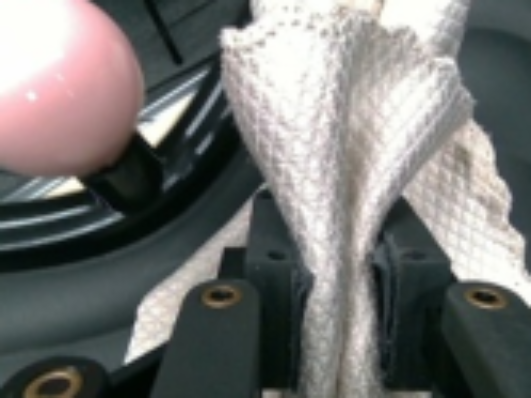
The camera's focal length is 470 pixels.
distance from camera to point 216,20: 135 centimeters
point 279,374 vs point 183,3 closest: point 279,374
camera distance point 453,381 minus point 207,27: -127 centimeters
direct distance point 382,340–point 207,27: 137 centimeters
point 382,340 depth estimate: 8 centimeters
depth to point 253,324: 7 centimeters
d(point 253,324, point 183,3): 149 centimeters
